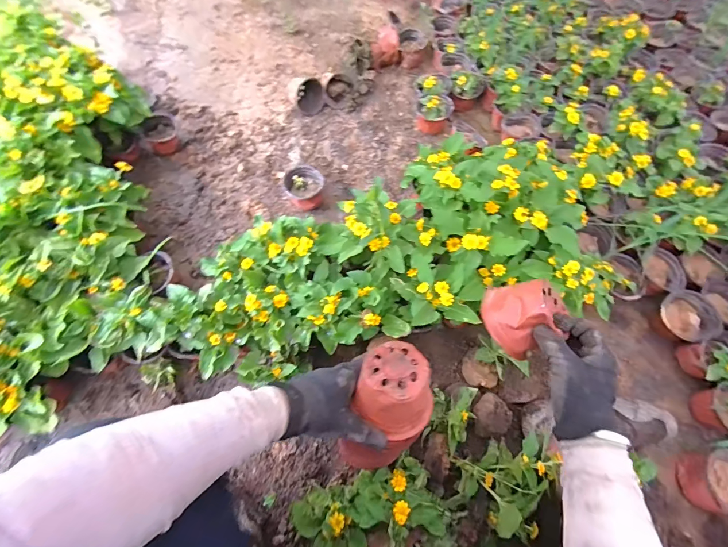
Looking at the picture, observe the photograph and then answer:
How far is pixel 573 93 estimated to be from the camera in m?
0.96

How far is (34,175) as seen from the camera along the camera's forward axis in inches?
27.74

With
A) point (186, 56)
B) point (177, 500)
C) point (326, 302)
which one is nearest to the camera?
point (177, 500)

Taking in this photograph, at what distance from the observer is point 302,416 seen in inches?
13.43

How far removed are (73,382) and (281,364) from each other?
0.42 m

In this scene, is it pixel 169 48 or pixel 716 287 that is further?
pixel 169 48

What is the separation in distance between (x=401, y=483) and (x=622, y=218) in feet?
2.32

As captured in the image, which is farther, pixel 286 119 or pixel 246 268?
pixel 286 119

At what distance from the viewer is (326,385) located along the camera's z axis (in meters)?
0.38

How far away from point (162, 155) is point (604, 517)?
111.4cm

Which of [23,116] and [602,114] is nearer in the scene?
[23,116]

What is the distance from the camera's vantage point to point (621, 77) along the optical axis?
973mm

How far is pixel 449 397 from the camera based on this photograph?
2.073 ft

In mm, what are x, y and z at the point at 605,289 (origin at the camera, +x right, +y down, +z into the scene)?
(470, 31, 674)

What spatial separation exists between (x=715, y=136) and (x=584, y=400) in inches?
40.00

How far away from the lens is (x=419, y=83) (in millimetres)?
978

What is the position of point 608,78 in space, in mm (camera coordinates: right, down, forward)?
(688, -548, 973)

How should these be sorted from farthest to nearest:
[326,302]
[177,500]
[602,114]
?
1. [602,114]
2. [326,302]
3. [177,500]

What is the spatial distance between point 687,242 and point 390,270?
0.65 metres

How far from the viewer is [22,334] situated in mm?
595

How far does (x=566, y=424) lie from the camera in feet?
1.16

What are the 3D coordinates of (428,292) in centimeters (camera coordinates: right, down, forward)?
(10.8, 3.2, 58.1)

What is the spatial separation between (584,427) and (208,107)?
1.17 meters
